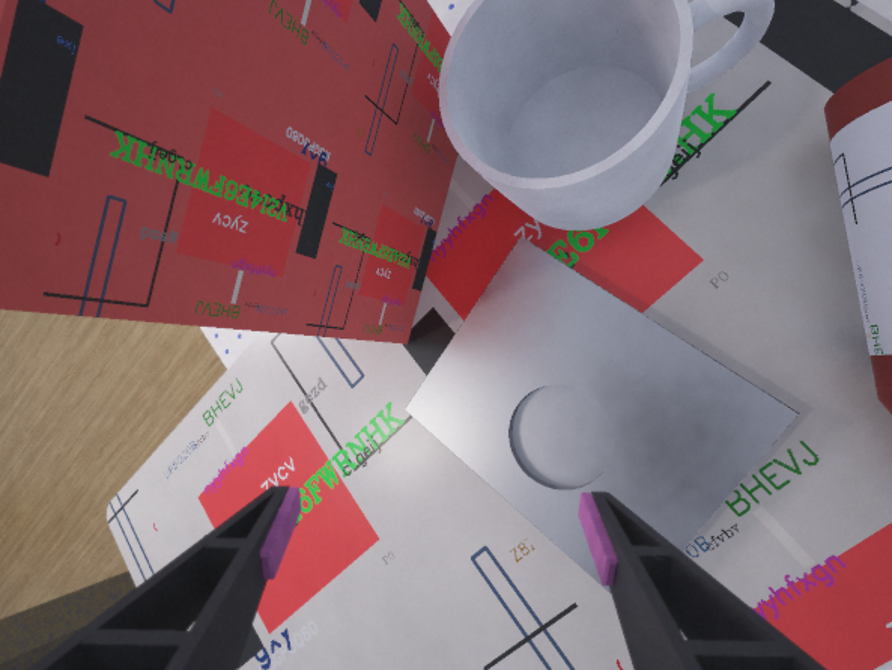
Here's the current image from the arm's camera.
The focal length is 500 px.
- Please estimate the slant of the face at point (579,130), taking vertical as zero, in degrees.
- Approximately 90°
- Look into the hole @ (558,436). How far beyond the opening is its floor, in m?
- Approximately 0.007 meters
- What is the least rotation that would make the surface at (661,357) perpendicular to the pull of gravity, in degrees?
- Approximately 0°
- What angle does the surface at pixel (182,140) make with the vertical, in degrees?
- Approximately 0°
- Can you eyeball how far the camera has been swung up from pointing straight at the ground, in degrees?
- Approximately 24°
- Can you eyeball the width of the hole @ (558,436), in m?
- Approximately 0.053 meters
